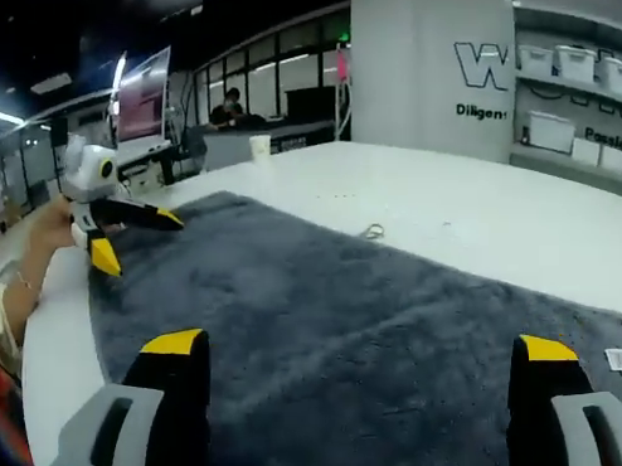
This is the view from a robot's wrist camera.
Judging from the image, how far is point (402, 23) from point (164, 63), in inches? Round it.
About 96 in.

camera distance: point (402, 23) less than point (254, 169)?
No.

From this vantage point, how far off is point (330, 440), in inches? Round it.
About 5 in.

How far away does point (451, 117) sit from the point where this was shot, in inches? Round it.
About 83 in.

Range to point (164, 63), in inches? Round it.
About 19 in.

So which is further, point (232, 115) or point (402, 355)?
Point (232, 115).

